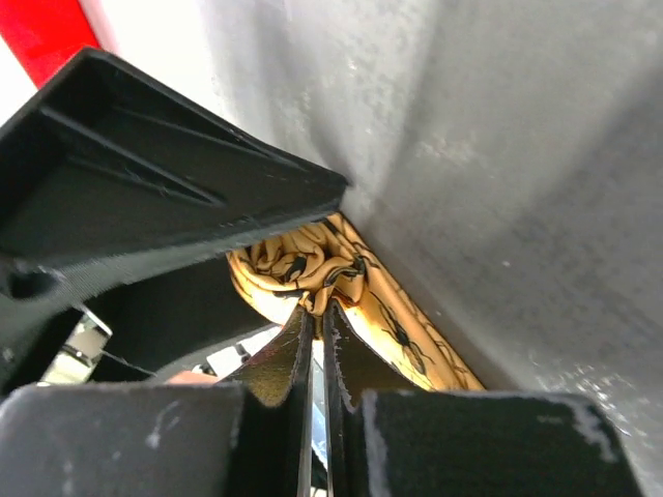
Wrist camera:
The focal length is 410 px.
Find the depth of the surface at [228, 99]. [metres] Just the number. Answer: 0.175
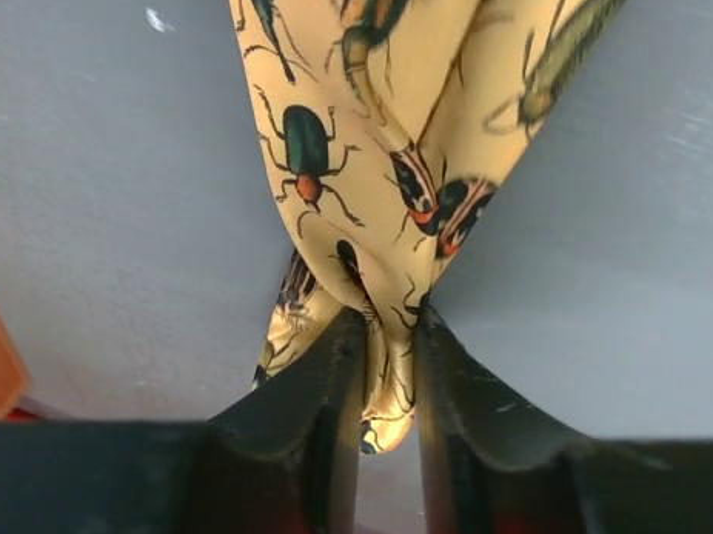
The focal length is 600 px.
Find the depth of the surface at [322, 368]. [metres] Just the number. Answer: 0.103
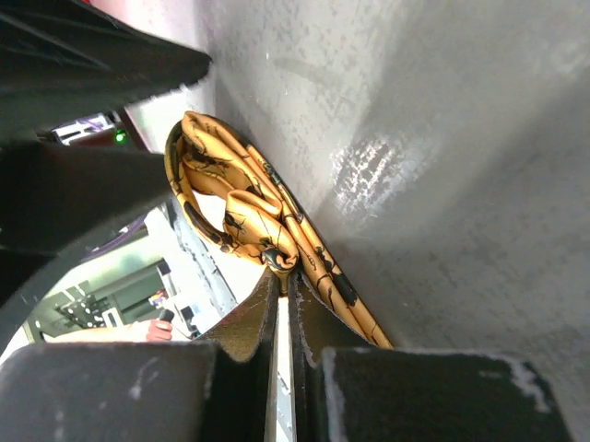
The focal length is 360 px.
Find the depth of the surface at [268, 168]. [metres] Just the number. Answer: 0.133
